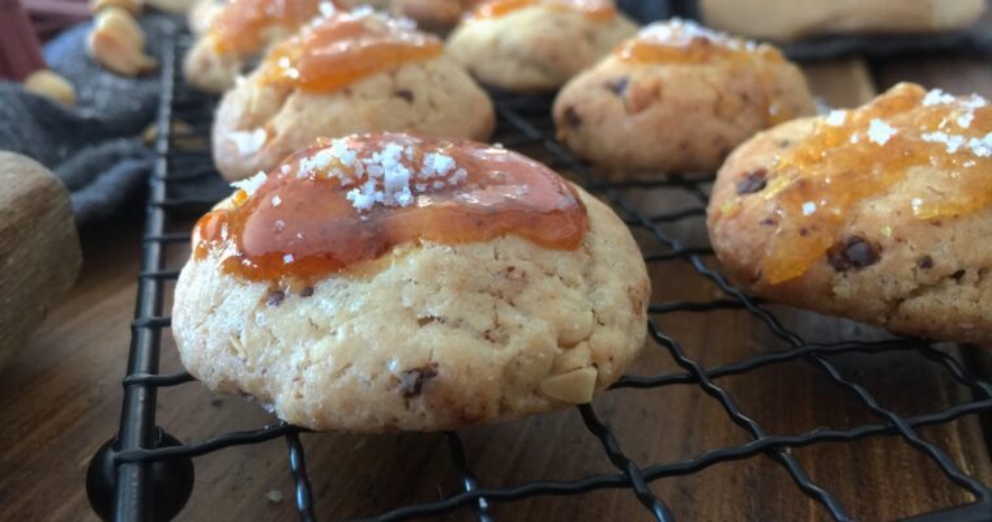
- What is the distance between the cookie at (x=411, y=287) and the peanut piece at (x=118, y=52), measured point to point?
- 6.8 in
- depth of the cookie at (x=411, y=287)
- 6.4 in
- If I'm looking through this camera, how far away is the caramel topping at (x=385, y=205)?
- 6.8 in
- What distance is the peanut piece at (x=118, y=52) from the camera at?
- 12.0 in
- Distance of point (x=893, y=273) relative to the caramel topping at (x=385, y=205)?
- 2.9 in
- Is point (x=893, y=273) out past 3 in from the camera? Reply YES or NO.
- YES
